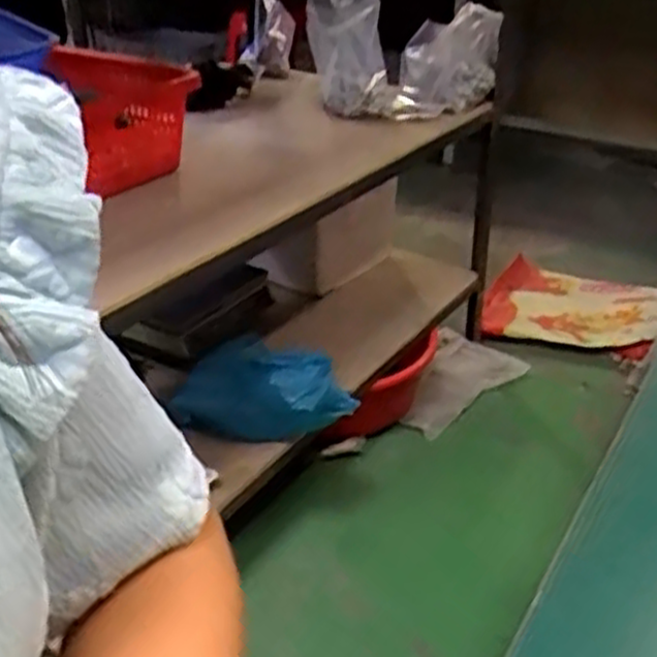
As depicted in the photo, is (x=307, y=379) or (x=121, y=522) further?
(x=307, y=379)

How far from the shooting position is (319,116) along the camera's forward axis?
1626 millimetres

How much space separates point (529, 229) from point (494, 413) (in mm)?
974

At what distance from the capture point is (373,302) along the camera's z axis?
5.844 feet

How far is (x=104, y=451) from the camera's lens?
0.290 metres

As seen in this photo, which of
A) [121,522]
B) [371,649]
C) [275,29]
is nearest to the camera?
[121,522]

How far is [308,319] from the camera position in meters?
1.676

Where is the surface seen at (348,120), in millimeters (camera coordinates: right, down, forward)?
(38, -389, 1562)

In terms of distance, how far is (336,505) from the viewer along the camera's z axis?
1423 mm

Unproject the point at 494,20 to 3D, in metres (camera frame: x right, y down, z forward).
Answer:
(0.347, -0.644, 1.757)

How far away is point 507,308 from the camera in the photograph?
6.558 ft

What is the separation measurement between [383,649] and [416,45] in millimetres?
1231

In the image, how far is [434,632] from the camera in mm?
1109

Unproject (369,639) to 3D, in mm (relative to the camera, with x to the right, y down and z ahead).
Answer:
(57, 437, 1149)

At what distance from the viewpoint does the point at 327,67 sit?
167.0 cm

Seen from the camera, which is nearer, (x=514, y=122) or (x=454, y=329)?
(x=454, y=329)

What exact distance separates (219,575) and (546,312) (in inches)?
70.37

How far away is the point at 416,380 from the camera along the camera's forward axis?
1771 mm

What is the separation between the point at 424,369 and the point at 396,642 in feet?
2.534

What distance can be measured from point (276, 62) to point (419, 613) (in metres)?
1.315

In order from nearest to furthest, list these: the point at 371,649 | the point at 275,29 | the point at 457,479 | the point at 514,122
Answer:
the point at 371,649 < the point at 457,479 < the point at 275,29 < the point at 514,122

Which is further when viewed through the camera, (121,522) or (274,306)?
(274,306)

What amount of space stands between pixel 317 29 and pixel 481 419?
0.844 m
